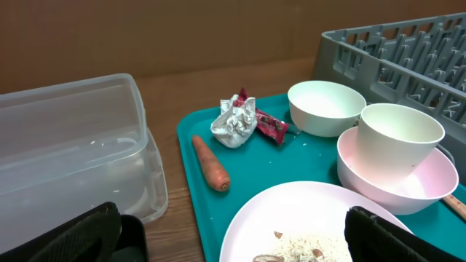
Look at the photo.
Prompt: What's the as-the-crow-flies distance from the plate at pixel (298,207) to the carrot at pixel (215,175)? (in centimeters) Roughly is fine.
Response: approx 10 centimeters

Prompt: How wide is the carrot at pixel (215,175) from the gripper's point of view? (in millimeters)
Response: Maybe 24 millimeters.

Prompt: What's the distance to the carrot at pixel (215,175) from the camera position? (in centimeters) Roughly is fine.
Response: 29 centimeters, roughly.

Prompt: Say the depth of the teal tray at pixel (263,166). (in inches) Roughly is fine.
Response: Around 13 inches.

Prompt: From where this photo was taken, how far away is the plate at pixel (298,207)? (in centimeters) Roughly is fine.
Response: It's roughly 27 centimeters from the lens.

